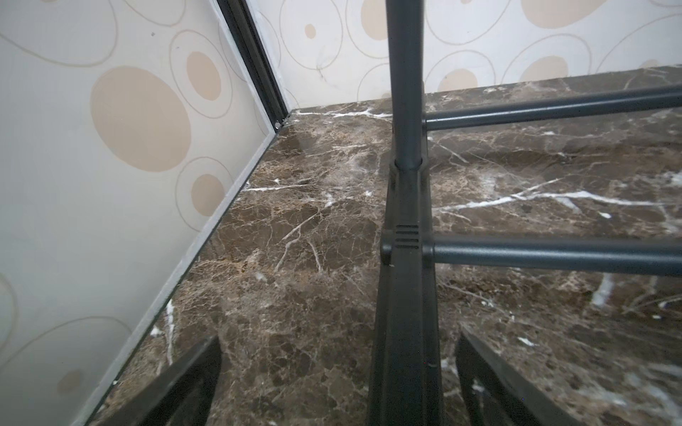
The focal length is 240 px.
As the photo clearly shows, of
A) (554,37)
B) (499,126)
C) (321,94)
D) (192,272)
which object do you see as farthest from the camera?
(321,94)

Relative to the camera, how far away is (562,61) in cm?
32.8

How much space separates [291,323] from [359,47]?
0.39 meters

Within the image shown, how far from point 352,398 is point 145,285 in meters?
0.26

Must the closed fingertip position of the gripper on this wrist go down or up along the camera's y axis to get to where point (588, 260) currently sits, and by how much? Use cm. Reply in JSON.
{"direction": "up", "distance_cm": 2.4}

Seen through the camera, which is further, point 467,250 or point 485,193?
point 485,193

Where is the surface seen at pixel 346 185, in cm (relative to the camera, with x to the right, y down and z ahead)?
(0.9, -2.9, 27.0)

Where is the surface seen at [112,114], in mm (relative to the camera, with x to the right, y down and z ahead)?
(-227, -92, 239)

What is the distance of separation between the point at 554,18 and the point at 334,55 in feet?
0.97

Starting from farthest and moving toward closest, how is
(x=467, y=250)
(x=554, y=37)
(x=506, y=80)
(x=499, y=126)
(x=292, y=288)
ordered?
(x=506, y=80) > (x=554, y=37) > (x=499, y=126) > (x=292, y=288) > (x=467, y=250)

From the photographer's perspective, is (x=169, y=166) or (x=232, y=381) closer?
(x=232, y=381)

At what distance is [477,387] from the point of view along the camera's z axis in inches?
3.25

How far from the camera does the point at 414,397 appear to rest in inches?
4.24

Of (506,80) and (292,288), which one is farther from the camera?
(506,80)

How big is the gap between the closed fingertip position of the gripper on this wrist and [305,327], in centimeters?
9.3

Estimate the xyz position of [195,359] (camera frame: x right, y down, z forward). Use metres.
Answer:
(-0.047, 0.046, 0.079)

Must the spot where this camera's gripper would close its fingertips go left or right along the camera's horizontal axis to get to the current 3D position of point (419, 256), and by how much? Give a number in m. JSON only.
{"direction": "right", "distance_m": 0.051}

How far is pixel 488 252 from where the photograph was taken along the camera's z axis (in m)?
0.15

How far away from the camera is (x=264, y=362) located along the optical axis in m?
0.17

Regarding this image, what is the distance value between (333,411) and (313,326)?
5.0 centimetres

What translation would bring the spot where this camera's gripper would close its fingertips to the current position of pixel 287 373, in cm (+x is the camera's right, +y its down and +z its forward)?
(-3.5, 5.2, 6.7)

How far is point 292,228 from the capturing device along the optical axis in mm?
248

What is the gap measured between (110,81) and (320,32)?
28.2cm

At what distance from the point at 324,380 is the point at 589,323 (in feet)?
0.54

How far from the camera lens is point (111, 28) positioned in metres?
0.24

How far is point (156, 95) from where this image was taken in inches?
10.91

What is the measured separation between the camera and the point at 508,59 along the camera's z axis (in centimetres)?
34.2
